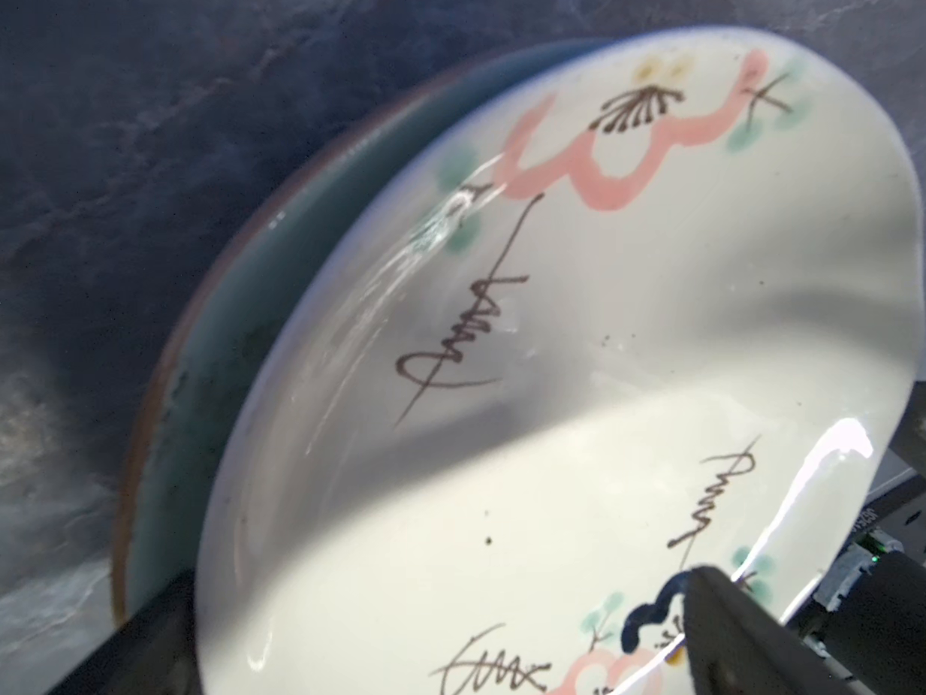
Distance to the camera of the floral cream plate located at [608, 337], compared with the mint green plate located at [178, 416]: farther.
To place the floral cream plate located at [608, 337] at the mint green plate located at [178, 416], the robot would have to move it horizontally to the left in the image.
